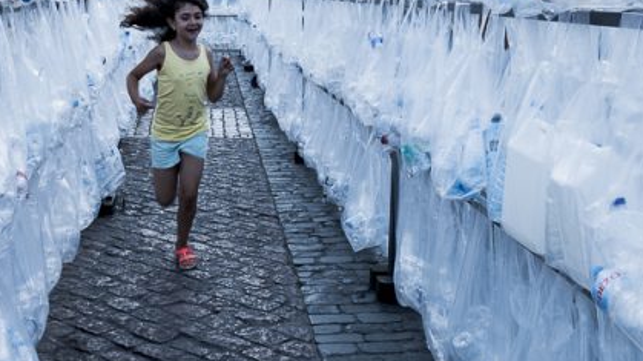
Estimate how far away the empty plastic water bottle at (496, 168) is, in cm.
304.3
